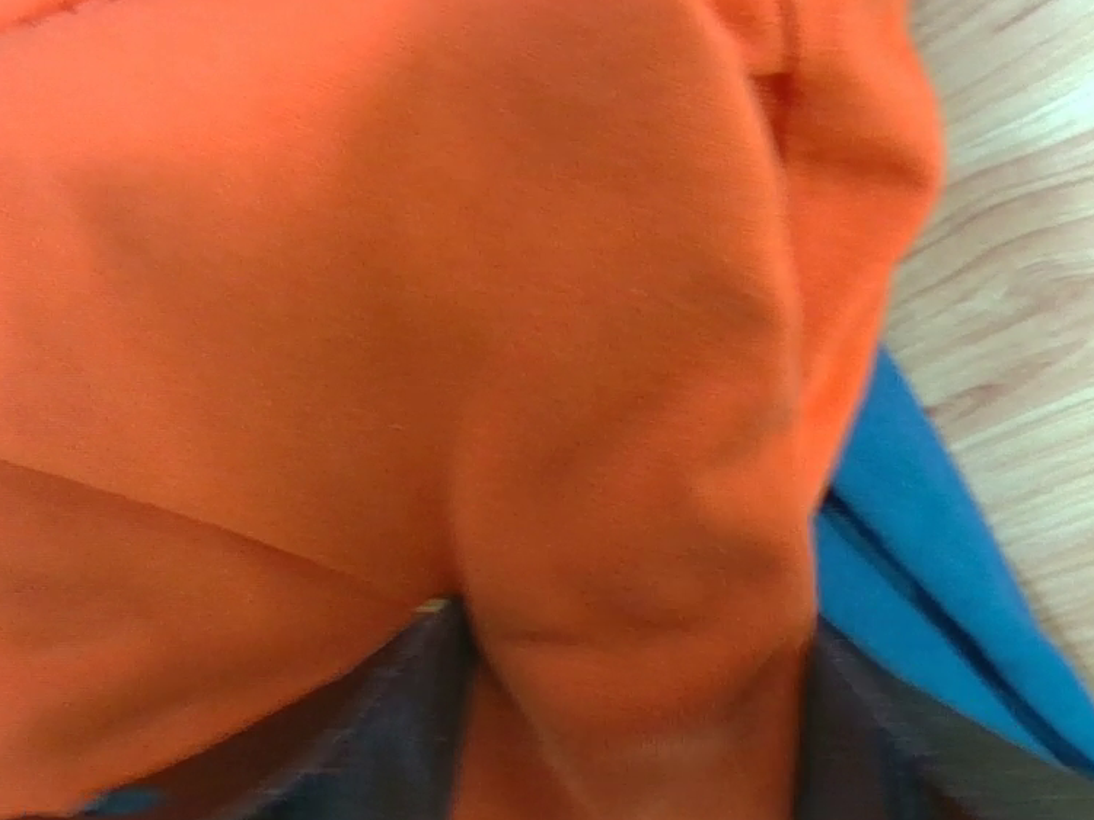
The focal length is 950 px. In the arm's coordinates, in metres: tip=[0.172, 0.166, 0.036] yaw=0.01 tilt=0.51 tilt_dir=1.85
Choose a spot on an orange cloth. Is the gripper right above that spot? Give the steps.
Orange cloth: at (274, 305)
Where the gripper would land: (629, 633)
Gap right in the image ≈ -0.050 m
Gap up in the image ≈ 0.051 m
Image right, in the arm's axes = (cos(yaw), sin(yaw)) = (cos(0.01), sin(0.01)) = (1.000, 0.010)
Image up, in the arm's axes = (-sin(yaw), cos(yaw)) = (-0.010, 1.000)
Move = gap right × image right + gap up × image up = -0.050 × (1.000, 0.010) + 0.051 × (-0.010, 1.000) = (-0.051, 0.050) m
New position = tip + move = (0.172, 0.166) + (-0.051, 0.050) = (0.121, 0.216) m
Distance to move = √((-0.051)² + 0.050²) = 0.071 m
Lined up (within 0.02 m)? 0.071 ≥ 0.02, so no
